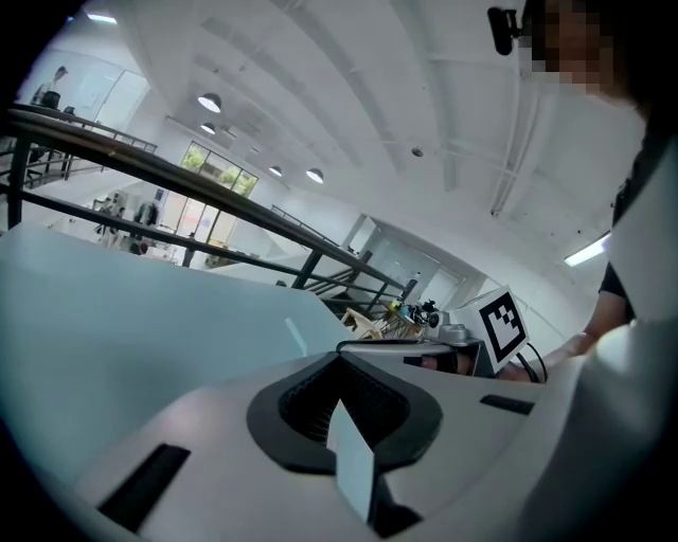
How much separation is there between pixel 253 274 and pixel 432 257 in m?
4.83

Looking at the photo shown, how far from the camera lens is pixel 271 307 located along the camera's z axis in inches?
22.22

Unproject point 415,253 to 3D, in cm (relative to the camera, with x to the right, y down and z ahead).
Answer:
(244.5, -58.8, 480.8)

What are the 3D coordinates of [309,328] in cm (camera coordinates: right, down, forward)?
(-11.0, 21.4, 57.6)

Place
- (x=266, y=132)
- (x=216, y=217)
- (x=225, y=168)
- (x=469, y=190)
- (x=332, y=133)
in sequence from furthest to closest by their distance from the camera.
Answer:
1. (x=216, y=217)
2. (x=225, y=168)
3. (x=266, y=132)
4. (x=332, y=133)
5. (x=469, y=190)

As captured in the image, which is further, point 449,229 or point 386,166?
point 386,166

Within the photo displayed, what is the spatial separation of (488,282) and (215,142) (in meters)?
9.29

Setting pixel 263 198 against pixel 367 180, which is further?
pixel 263 198

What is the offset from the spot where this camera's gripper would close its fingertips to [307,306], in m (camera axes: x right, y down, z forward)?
(-0.153, 0.107, 0.612)

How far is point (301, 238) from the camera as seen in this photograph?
0.81 meters

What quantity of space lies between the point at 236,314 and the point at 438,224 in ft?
13.19

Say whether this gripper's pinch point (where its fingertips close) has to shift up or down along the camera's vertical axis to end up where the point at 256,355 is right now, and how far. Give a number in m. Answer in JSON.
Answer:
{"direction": "down", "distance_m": 0.153}

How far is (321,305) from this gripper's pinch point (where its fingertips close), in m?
0.71

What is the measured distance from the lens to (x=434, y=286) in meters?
4.77

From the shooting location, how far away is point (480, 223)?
271.7cm

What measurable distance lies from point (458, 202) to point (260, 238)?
288.82 inches

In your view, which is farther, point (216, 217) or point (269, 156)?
point (216, 217)

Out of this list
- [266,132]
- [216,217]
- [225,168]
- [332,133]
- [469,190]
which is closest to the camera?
[469,190]

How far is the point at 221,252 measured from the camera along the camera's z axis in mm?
612

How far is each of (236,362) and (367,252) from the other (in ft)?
13.50

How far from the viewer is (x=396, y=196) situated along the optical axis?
3.90 m

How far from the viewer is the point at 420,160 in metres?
3.06

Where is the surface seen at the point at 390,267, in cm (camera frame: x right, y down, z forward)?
(168.9, -15.2, 513.9)

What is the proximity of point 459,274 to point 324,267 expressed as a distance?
13.765 ft

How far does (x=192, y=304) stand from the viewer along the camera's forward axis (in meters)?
0.34

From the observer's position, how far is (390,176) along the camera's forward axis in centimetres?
406.6

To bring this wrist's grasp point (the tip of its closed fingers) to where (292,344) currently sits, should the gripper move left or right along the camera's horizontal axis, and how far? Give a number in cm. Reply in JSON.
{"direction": "left", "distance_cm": 14.8}
